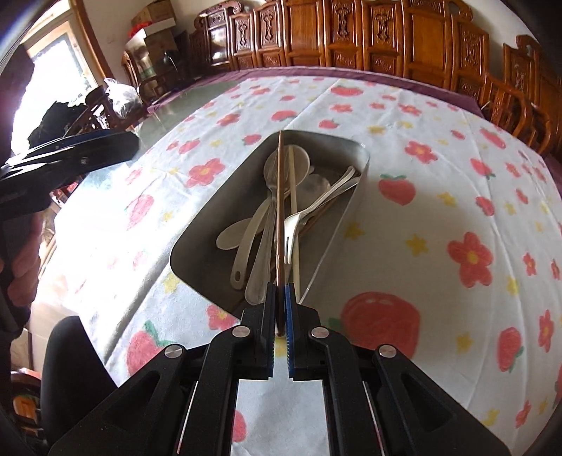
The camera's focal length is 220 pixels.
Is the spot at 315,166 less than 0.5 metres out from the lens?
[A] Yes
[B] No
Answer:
A
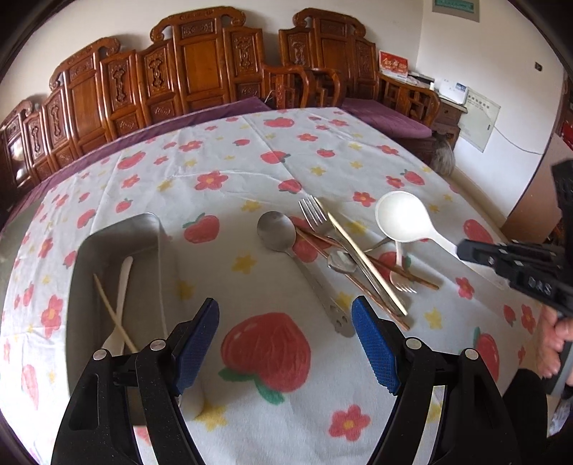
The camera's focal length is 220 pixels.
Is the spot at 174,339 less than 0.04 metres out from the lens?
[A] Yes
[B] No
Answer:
B
